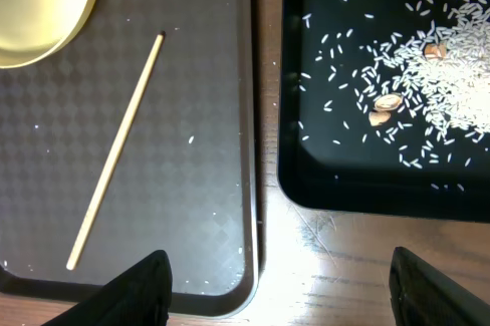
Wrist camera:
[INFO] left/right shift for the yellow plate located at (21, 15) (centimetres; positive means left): +21.3
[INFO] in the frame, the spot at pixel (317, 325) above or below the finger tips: below
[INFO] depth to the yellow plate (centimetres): 27.0
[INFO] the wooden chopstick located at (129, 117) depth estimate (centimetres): 27.7
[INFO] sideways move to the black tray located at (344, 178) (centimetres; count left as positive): -5.5
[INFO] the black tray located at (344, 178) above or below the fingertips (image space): above
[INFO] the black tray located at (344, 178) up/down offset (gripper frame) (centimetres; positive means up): -5.1
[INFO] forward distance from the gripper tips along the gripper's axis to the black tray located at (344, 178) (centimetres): 15.7
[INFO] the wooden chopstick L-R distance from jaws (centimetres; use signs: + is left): +12.5
